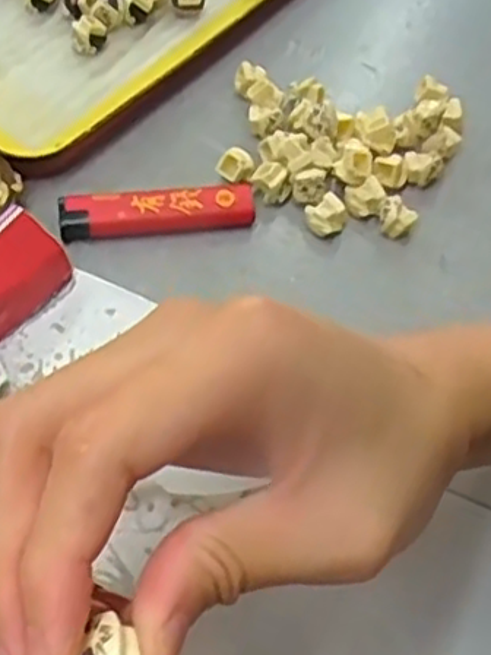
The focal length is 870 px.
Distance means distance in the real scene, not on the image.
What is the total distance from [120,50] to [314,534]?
11.61 inches

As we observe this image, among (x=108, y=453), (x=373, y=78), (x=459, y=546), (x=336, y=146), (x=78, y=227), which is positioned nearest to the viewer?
(x=108, y=453)

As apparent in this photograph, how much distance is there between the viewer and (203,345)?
0.176 meters

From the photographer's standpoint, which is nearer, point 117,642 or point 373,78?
point 117,642

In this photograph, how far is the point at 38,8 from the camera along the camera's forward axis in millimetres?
416

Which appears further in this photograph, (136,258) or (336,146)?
(336,146)

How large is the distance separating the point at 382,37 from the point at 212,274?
16.3 cm

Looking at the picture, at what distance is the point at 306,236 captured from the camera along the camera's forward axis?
36.2 cm

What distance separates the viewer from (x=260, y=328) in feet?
0.585

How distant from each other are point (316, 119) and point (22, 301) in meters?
0.148

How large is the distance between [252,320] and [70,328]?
0.535 ft

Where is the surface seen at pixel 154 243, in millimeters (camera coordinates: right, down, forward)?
(-37, -34, 350)

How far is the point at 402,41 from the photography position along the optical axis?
43.0 centimetres

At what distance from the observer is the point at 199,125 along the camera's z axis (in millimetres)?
398

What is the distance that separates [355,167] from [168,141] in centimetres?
8.5

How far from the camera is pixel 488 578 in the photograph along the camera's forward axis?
30.1cm

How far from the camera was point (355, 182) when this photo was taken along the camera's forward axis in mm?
367

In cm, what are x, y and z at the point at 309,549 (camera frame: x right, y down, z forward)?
(1.3, 4.6, 18.5)

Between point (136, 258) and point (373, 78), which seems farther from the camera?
point (373, 78)

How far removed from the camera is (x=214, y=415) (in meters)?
0.172

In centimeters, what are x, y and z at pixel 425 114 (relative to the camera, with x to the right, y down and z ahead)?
(7.5, -9.0, 37.4)

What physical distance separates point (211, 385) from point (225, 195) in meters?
0.199

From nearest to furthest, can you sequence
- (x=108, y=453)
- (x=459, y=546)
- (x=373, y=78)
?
(x=108, y=453) < (x=459, y=546) < (x=373, y=78)
